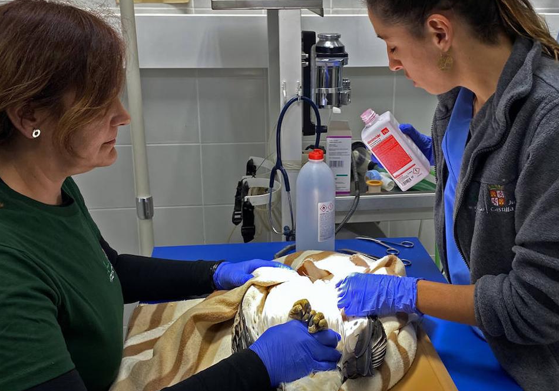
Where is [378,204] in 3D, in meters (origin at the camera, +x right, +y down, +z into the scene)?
(0.30, 0.03, 1.78)

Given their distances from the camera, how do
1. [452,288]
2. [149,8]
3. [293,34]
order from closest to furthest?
[452,288], [293,34], [149,8]

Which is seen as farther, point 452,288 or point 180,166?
point 180,166

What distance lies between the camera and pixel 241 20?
2.09m

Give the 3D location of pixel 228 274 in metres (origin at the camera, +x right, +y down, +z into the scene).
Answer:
(-0.11, 0.17, 1.30)

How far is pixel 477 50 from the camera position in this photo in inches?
41.9

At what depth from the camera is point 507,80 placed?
1.00m

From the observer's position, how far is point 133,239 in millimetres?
2328

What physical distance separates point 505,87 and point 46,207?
78cm

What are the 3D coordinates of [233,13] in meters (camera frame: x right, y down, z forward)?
(-0.16, -0.64, 2.10)

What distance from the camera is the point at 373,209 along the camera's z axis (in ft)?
5.87

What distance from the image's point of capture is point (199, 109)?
87.6 inches

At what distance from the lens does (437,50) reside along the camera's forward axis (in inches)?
43.2

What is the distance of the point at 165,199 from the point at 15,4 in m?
1.46

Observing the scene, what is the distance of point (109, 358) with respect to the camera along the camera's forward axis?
3.25 ft

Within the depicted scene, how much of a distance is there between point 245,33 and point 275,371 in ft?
4.73

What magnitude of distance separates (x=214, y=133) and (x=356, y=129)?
547 millimetres

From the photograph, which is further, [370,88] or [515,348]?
[370,88]

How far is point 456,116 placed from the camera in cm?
129

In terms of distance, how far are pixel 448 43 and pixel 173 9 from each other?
4.29ft

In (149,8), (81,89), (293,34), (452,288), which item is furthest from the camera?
(149,8)

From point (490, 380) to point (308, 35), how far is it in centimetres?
121

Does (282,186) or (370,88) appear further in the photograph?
(370,88)
